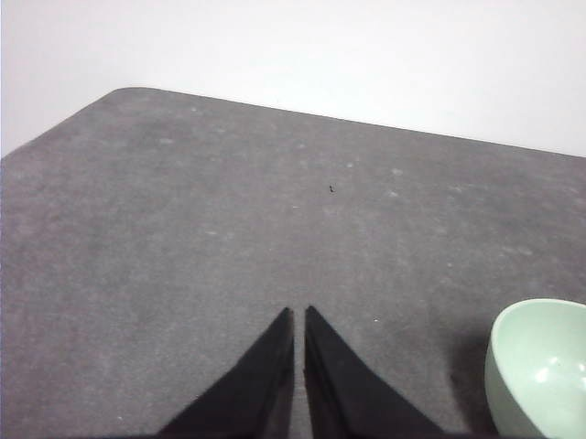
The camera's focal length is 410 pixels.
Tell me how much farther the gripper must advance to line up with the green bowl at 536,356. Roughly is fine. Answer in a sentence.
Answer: Along where the gripper points, the separation between its tips and the green bowl at 536,356 is 12 cm.
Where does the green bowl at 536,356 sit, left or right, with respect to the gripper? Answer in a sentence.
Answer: To grasp the green bowl at 536,356, the jaws have to slide right.
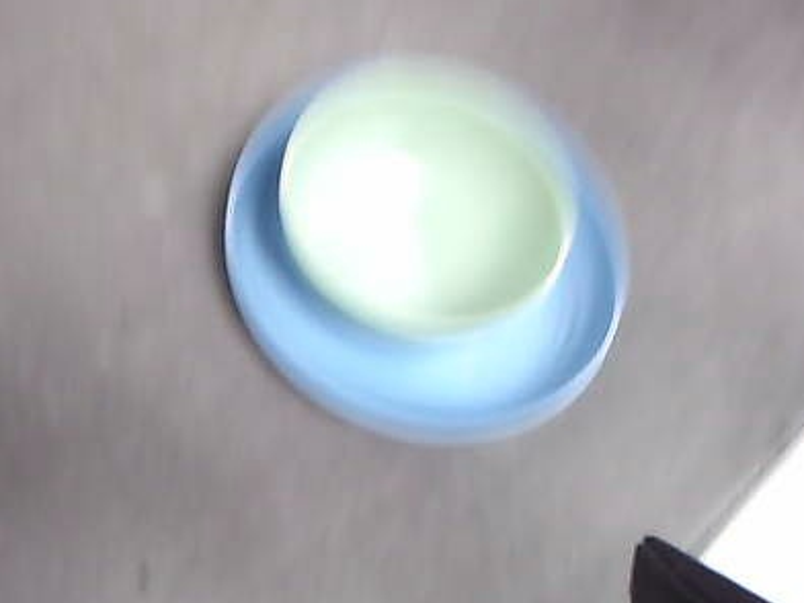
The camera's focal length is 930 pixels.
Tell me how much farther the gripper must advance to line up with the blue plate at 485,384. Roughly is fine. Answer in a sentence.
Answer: Along where the gripper points, the separation between its tips and the blue plate at 485,384 is 32 cm.
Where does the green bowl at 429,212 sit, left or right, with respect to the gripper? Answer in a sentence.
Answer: To grasp the green bowl at 429,212, the jaws have to slide right.
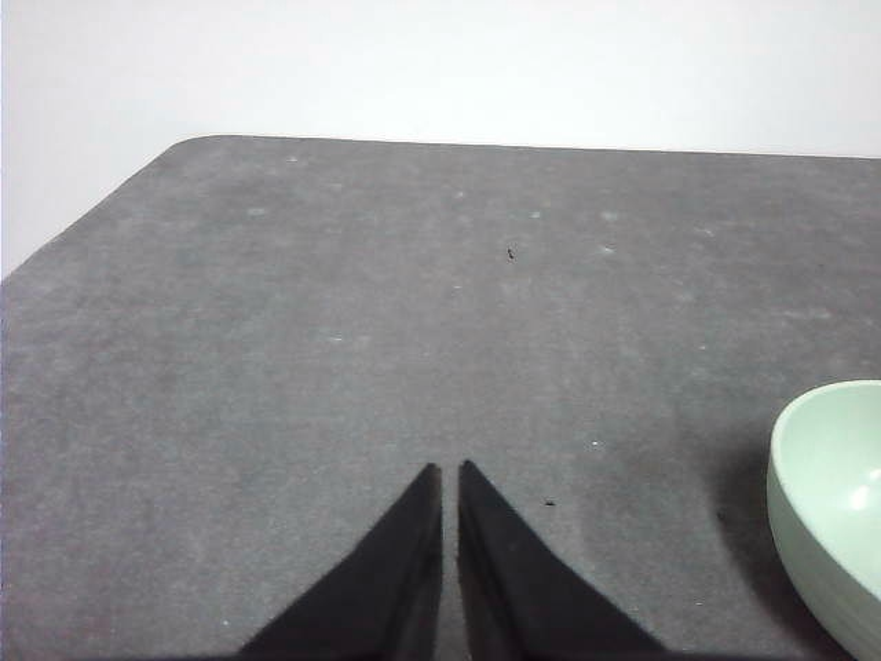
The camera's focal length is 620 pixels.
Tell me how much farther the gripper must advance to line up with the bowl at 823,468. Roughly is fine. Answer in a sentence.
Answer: Along where the gripper points, the separation between its tips and the bowl at 823,468 is 12 cm.
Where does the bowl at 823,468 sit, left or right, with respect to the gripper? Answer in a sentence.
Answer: To grasp the bowl at 823,468, the jaws have to slide right.
